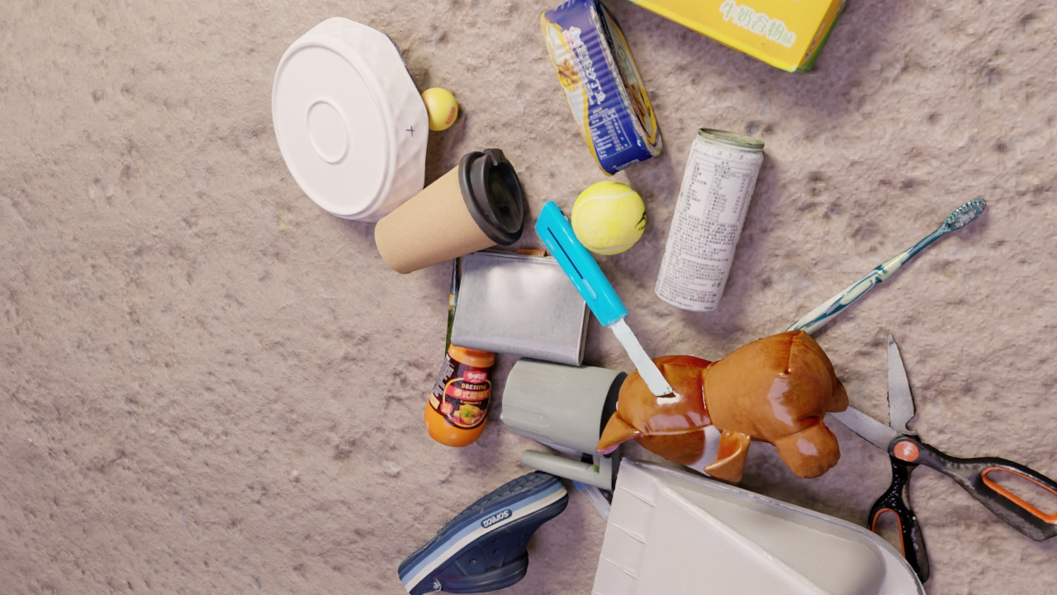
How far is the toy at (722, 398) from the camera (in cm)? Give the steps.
Edge pixels: (609, 419), (848, 404)
True size across the line of sight ≈ 20.1 cm
Size in the image = sqrt((848 - 609)^2 + (419 - 404)^2) = 239 px
Focal length ≈ 760 px
Distance = focal length * true size / size in the image = 760 * 20.1 / 239 = 63.9 cm
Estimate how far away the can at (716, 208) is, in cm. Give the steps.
Edge pixels: (732, 132), (686, 310)
True size across the line of sight ≈ 15.4 cm
Size in the image = sqrt((732 - 686)^2 + (310 - 132)^2) = 184 px
Distance = focal length * true size / size in the image = 760 * 15.4 / 184 = 63.6 cm
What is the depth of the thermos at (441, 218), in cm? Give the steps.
Edge pixels: (374, 231), (524, 191)
True size across the line of sight ≈ 14.7 cm
Size in the image = sqrt((524 - 374)^2 + (231 - 191)^2) = 155 px
Distance = focal length * true size / size in the image = 760 * 14.7 / 155 = 72.1 cm
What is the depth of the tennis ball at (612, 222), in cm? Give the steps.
Edge pixels: (569, 218), (646, 218)
True size across the line of sight ≈ 6.8 cm
Size in the image = 646 - 569 = 77 px
Distance = focal length * true size / size in the image = 760 * 6.8 / 77 = 67.1 cm
